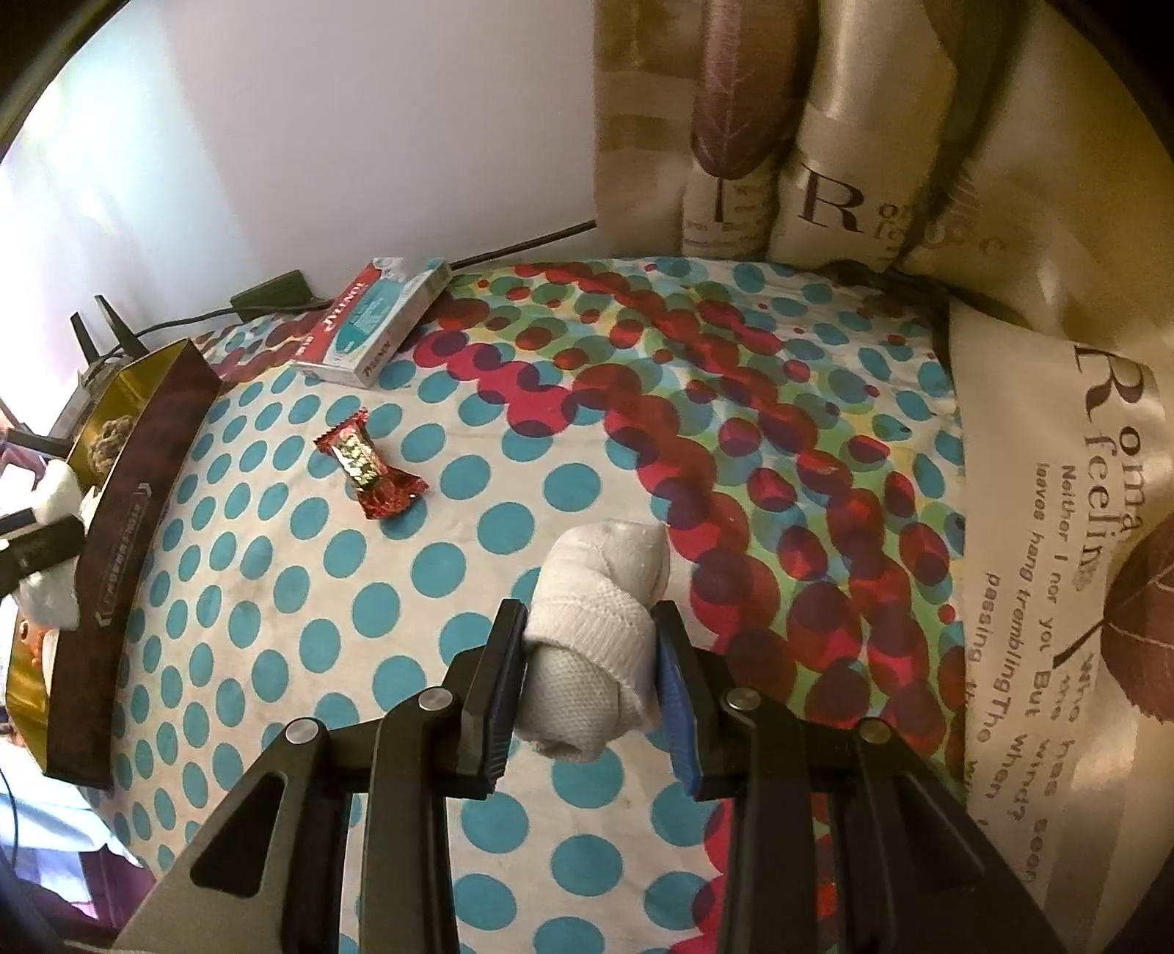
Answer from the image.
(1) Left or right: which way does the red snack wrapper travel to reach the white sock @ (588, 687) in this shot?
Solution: right
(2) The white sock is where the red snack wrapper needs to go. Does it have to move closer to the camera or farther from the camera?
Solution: closer
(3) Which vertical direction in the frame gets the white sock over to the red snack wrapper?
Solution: up
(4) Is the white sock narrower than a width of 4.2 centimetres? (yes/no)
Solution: yes
